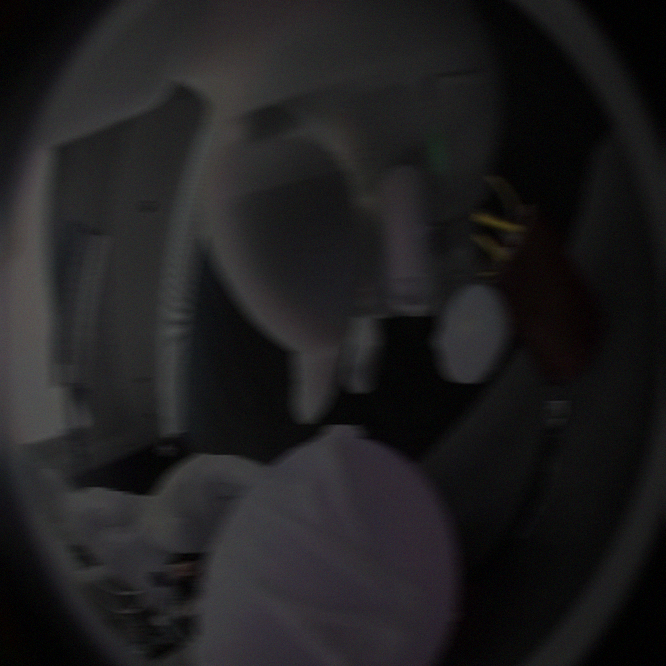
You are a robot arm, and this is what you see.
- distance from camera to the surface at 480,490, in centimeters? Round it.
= 12
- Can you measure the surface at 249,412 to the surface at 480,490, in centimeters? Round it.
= 124
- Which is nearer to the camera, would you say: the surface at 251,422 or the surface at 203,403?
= surface at 251,422
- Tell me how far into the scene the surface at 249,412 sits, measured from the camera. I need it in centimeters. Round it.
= 110
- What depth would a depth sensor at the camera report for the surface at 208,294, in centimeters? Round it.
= 121
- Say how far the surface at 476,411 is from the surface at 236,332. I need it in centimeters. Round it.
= 120
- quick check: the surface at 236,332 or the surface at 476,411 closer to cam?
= surface at 476,411
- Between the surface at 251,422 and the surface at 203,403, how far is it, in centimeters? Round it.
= 77
